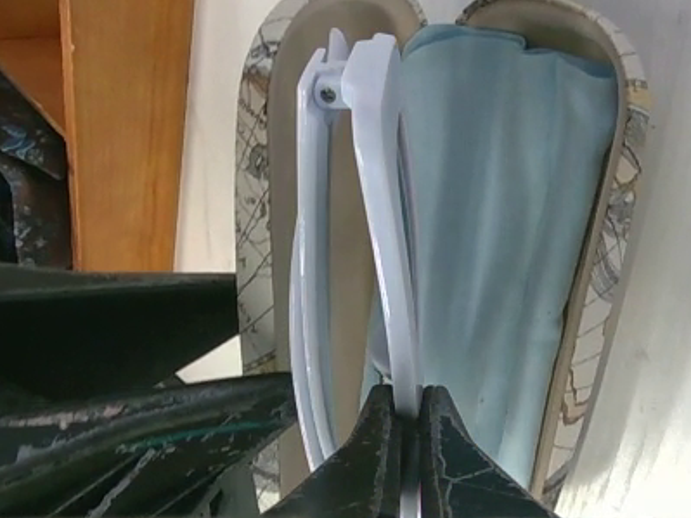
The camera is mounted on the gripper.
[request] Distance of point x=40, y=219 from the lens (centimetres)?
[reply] 29.3 cm
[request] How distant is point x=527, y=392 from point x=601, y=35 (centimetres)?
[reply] 9.0 cm
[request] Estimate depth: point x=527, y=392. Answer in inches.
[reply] 6.9 in
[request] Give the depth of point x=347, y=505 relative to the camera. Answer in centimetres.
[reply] 8.1 cm
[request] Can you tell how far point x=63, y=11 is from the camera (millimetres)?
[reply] 247 mm
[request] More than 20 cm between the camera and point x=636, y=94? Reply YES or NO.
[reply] NO
